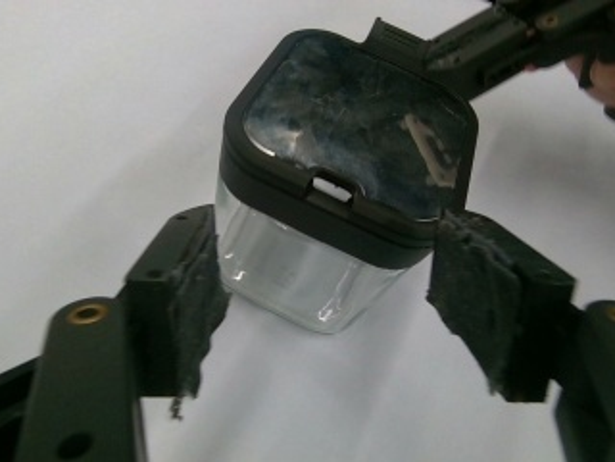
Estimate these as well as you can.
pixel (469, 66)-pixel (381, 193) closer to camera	pixel (381, 193)
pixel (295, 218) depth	125mm
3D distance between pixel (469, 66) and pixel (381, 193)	88mm
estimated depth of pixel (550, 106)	325mm
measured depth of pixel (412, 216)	116mm
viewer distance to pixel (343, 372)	175mm
